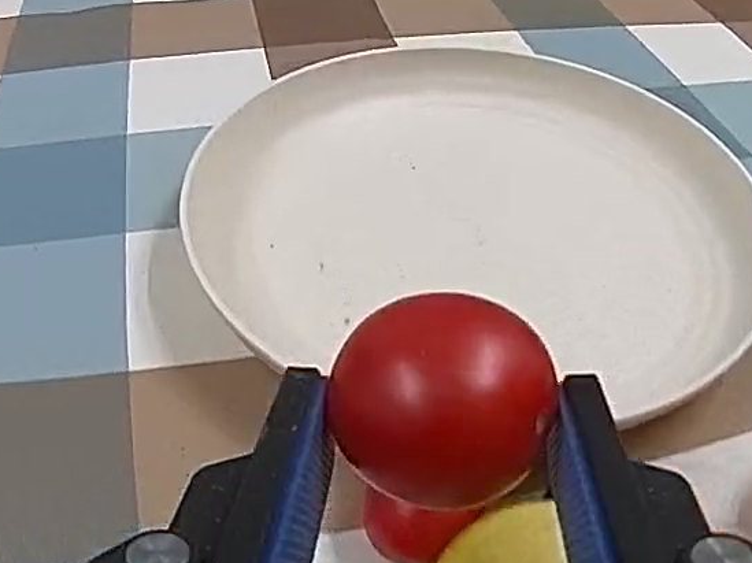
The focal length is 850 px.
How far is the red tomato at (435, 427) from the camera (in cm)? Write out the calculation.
Real size ≈ 3.1 cm
Edge pixels: (420, 504), (462, 294)
Apparent size = √((462 − 420)² + (504 − 294)²) = 214 px
Depth = focal length × real size ÷ apparent size = 850 × 3.1 ÷ 214 = 12.3 cm
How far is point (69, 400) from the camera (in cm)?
25.7
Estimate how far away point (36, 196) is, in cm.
34.3
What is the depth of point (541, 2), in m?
0.548
